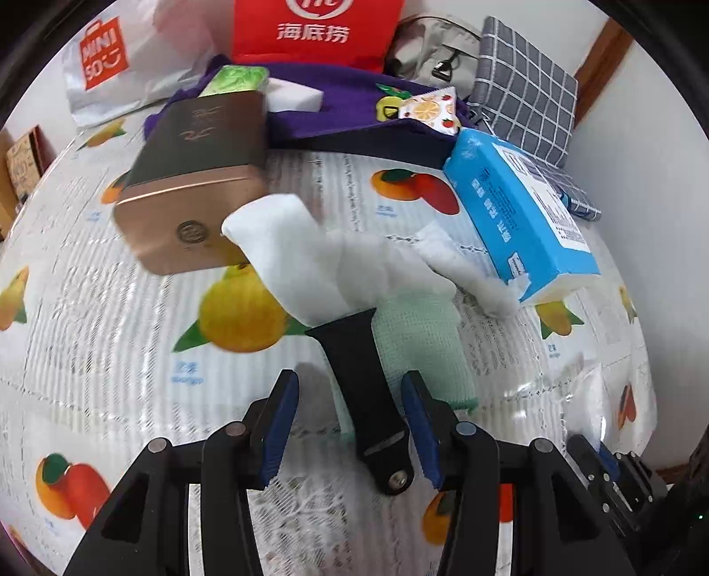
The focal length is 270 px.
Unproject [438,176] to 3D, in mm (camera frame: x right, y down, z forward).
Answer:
(87, -129, 235)

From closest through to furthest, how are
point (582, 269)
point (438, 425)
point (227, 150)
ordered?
point (438, 425) < point (227, 150) < point (582, 269)

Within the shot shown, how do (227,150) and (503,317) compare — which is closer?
(227,150)

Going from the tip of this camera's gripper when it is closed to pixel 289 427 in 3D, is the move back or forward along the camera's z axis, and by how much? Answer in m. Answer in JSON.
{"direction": "back", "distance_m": 0.033}

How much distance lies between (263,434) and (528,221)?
195 mm

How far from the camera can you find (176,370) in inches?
4.54

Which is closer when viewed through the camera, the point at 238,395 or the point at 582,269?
the point at 238,395

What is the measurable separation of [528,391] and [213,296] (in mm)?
210

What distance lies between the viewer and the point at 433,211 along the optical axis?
0.684 ft

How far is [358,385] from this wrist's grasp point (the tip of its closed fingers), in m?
0.014

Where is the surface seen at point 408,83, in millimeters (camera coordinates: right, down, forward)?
(88, -336, 298)

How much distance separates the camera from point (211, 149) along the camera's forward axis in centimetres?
10.4

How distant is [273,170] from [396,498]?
236mm

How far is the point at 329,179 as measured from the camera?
7.80 inches

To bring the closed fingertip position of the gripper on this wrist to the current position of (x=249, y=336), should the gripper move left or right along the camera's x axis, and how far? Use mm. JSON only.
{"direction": "left", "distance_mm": 52}

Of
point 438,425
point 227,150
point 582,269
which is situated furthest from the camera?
point 582,269

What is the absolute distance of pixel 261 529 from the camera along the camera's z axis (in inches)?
3.61

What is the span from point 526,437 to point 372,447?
0.112m

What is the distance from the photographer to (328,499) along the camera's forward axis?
0.106 m

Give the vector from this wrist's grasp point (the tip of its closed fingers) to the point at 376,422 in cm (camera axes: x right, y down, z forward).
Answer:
(1.2, 1.7, -1.6)

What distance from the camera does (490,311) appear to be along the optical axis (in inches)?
6.71

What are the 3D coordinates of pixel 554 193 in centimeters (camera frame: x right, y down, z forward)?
(18.8, -10.5, 18.1)

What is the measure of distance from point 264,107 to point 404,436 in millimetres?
216

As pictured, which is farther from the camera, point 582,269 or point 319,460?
point 582,269

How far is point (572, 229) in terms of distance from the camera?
16.1cm

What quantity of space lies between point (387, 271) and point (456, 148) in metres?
0.177

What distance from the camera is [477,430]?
0.072 meters
